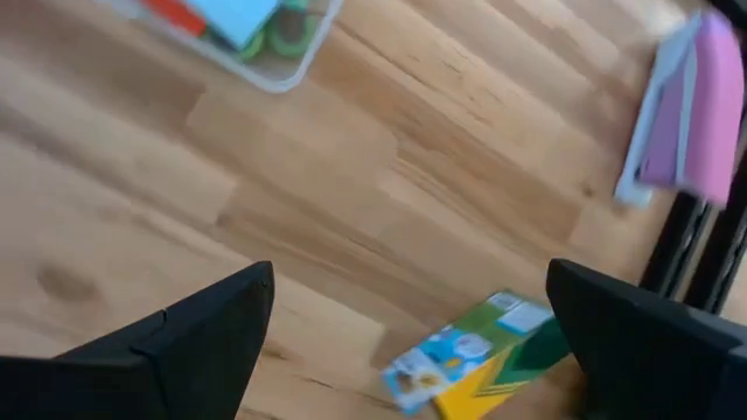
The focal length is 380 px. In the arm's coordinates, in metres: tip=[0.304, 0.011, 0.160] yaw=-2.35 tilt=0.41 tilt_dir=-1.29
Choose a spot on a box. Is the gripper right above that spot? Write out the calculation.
Box: at (479, 349)
Spot straight below the gripper: (344, 235)
Error right in the image ≈ 0.080 m
Error up in the image ≈ -0.071 m
Image right, in the arm's axes = (cos(yaw), sin(yaw)) = (cos(-2.35), sin(-2.35)) = (-0.703, -0.711)
Image up, in the arm's axes = (-sin(yaw), cos(yaw)) = (0.711, -0.703)
Move = error right × image right + error up × image up = 0.080 × (-0.703, -0.711) + (-0.071) × (0.711, -0.703) = (-0.107, -0.007) m
Target = tip + move = (0.304, 0.011) + (-0.107, -0.007) = (0.197, 0.004) m
Distance to move = √((-0.107)² + (-0.007)²) = 0.107 m
Lined up (within 0.02 m)? 0.107 ≥ 0.02, so no
